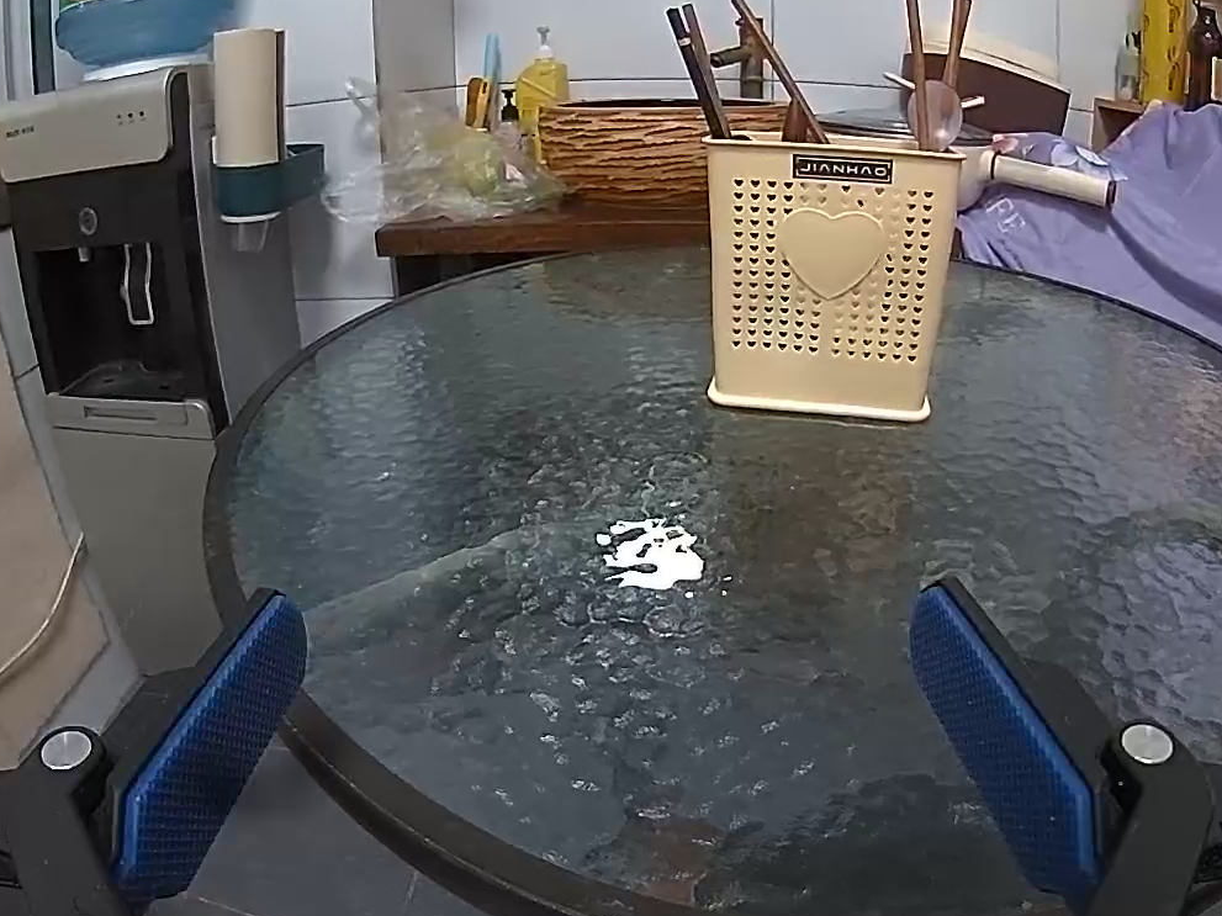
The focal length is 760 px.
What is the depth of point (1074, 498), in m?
0.333
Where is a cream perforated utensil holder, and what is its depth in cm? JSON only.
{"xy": [834, 241], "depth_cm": 38.8}
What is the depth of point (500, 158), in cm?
102.0
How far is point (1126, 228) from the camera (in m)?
0.817
